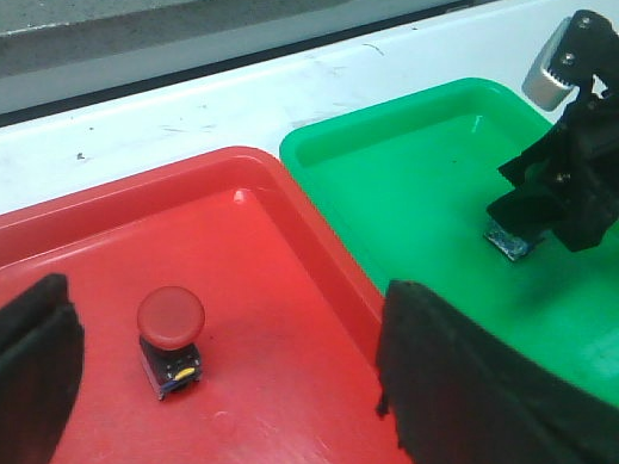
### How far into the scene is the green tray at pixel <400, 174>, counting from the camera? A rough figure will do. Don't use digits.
Fifty-two centimetres.

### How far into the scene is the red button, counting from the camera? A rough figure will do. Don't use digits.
Thirty-three centimetres.

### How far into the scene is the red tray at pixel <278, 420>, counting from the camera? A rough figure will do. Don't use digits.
Thirty-seven centimetres.

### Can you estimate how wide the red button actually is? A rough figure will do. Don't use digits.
Four centimetres.

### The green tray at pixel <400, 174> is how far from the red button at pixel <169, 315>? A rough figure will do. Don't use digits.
Twenty-eight centimetres.

